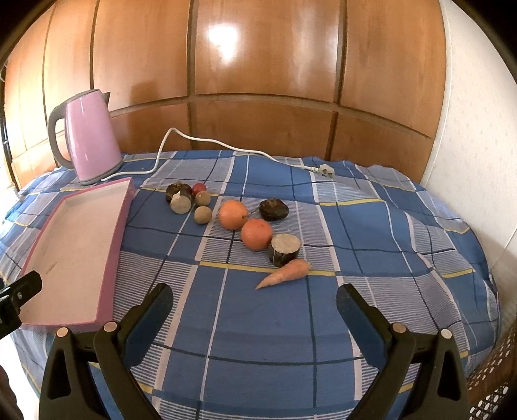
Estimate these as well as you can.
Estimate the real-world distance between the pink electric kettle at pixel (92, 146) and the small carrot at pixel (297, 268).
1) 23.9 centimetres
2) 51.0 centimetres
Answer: 2
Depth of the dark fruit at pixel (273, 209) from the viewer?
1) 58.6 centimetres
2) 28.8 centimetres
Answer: 2
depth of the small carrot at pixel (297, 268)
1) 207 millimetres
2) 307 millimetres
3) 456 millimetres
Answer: 1
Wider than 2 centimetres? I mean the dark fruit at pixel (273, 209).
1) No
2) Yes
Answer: 2
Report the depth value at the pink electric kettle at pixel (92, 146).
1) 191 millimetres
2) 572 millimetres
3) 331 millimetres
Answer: 3
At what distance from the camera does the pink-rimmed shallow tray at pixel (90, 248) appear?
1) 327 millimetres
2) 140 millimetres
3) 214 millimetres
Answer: 3
